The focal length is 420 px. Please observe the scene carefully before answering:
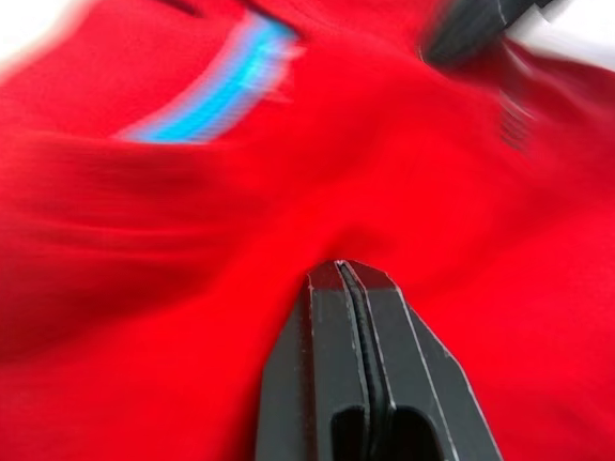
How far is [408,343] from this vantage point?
6.5 centimetres

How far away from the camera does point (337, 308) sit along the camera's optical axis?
6.9 cm

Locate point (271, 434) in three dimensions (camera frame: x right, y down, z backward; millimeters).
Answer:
(-5, 26, -53)

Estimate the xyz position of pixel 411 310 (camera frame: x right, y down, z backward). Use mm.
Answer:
(17, 14, -72)

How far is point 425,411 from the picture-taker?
0.182 feet

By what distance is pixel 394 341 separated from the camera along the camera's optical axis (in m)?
0.065

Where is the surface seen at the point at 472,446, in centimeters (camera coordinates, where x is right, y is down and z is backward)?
(2.1, 2.7, -5.3)

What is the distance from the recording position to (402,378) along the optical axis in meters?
0.059

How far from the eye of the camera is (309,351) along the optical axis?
6.3 cm

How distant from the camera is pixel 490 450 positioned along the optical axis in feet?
0.173

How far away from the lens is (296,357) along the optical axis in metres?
0.063

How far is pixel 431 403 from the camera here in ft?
0.185
